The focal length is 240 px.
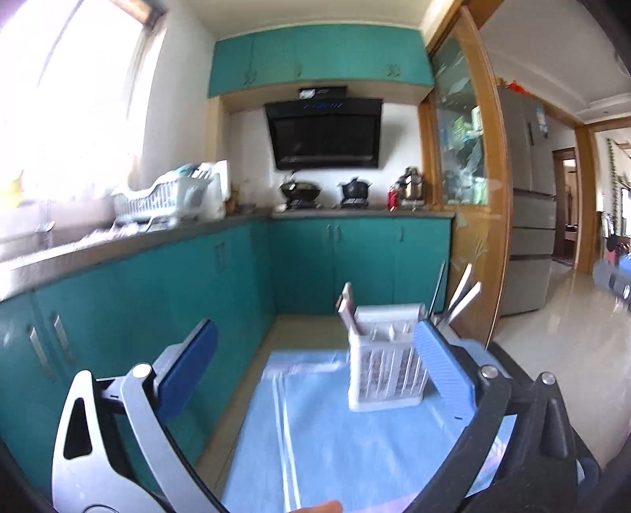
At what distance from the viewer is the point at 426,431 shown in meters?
0.285

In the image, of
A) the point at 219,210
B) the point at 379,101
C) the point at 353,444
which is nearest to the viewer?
the point at 353,444

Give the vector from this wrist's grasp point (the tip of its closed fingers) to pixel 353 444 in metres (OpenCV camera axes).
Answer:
(0.058, 0.266, 0.155)

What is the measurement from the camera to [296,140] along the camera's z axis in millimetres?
1819

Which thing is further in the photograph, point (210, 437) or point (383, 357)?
point (210, 437)

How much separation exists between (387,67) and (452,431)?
2.100 meters

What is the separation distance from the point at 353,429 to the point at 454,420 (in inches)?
7.04

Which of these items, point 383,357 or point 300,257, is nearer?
point 383,357

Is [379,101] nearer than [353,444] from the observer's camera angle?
No

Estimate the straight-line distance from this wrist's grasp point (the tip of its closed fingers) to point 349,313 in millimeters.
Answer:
185

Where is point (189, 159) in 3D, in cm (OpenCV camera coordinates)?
(-88.8, -64.1, 144.9)

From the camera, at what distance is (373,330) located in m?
0.397

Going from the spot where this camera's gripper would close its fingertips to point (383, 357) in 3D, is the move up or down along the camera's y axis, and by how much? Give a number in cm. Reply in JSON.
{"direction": "down", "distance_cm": 12.7}

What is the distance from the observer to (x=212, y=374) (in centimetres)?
76.0

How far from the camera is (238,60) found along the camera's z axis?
147.0cm

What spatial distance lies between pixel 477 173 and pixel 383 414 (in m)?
1.420

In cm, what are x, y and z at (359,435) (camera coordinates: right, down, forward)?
(7.1, 29.7, 30.2)

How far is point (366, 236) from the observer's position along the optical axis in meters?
1.602

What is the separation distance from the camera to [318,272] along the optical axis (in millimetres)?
1670

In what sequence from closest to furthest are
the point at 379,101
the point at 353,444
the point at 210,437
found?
the point at 353,444 → the point at 210,437 → the point at 379,101

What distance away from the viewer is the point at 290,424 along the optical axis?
1.086ft

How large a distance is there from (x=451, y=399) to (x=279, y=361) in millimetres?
504

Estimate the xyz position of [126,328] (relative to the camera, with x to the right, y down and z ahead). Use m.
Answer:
(-0.418, 0.172, 0.392)

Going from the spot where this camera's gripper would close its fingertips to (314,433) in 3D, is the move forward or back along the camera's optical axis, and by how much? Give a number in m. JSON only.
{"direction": "forward", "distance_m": 0.182}

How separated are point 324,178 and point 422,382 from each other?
1.901m

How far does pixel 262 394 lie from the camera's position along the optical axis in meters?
0.403

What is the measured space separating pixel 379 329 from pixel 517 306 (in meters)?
1.864
